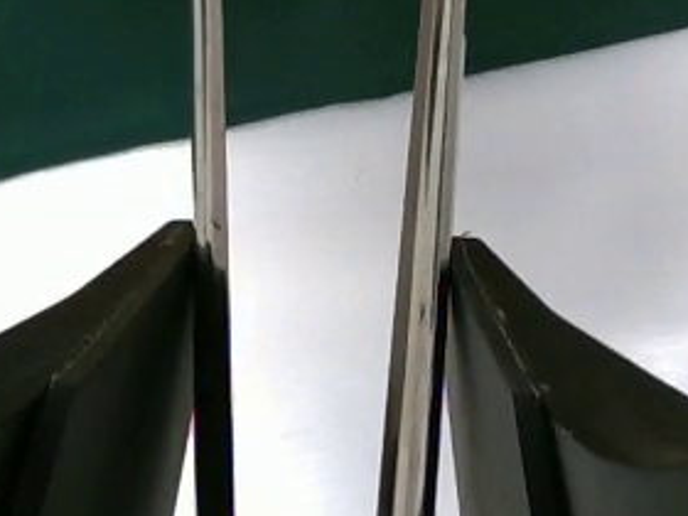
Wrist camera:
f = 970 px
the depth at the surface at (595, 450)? 0.066 meters
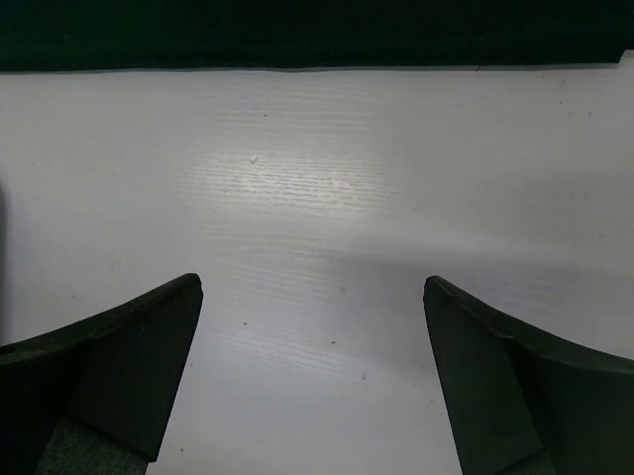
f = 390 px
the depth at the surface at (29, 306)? 0.328 meters
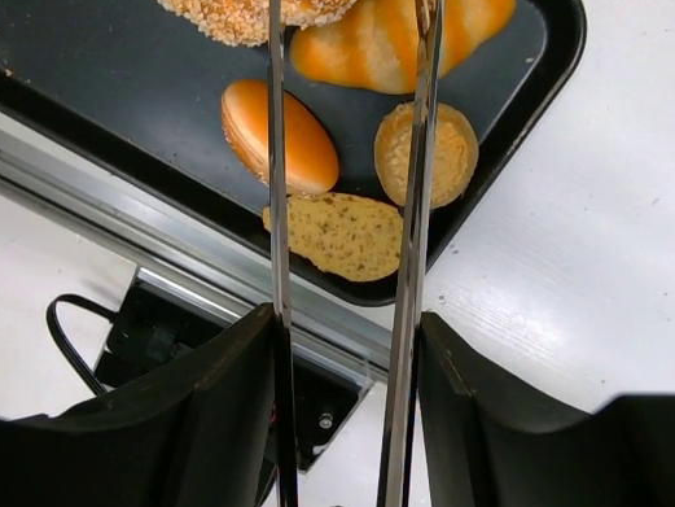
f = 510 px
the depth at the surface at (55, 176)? 0.372 meters
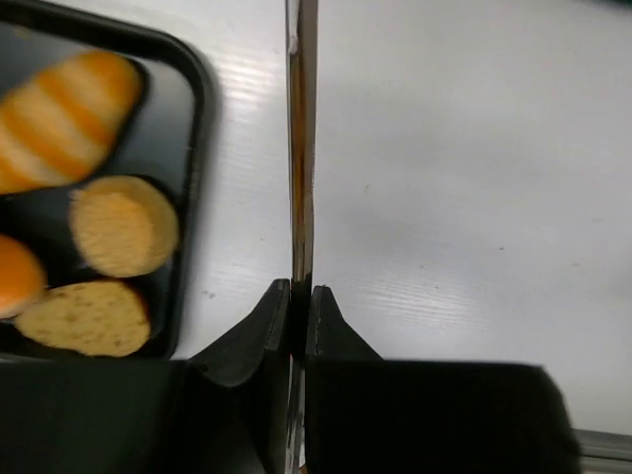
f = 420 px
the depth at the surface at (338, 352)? 0.083 meters
